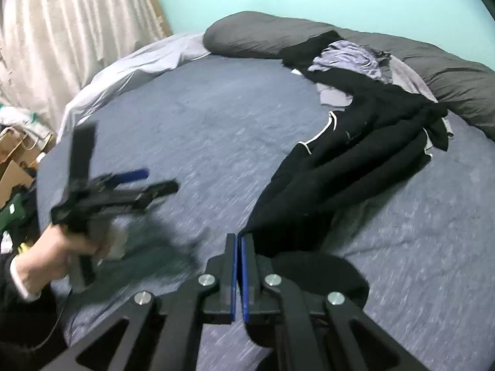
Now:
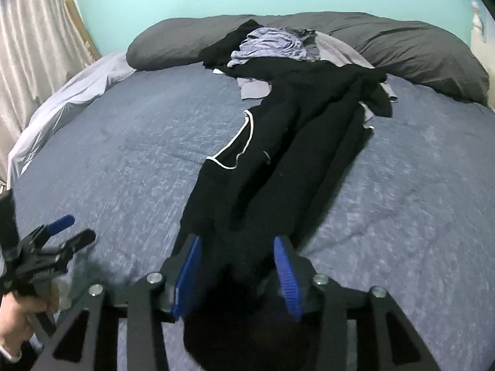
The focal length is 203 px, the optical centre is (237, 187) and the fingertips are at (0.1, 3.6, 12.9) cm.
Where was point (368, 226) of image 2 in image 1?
[416, 239]
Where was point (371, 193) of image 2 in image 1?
[422, 212]
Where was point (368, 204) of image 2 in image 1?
[419, 220]
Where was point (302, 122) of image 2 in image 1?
[377, 125]
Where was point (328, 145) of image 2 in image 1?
[393, 150]
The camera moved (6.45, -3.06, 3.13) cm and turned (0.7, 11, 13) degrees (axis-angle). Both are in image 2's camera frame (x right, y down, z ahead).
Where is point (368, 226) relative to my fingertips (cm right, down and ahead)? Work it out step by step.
In image 1: (416, 239)
Lens distortion: too large to triangulate
Estimated depth ≈ 23.2 cm
Right of the camera ≈ 17.9 cm
Down from the camera ≈ 5.3 cm
Offset = (right, down, depth) − fingertips = (17.9, 5.3, 23.2) − (0.1, 3.6, 12.9) = (17.8, 1.7, 10.3) cm
Would closing now pinch that exact spot? no
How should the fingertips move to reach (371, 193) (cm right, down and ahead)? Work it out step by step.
In image 1: (422, 212)
Lens distortion: too large to triangulate
Estimated depth ≈ 26.2 cm
Right of the camera ≈ 20.5 cm
Down from the camera ≈ 0.9 cm
Offset = (right, down, depth) − fingertips = (20.5, 0.9, 26.2) − (0.1, 3.6, 12.9) = (20.4, -2.7, 13.3) cm
Would closing now pinch that exact spot? no
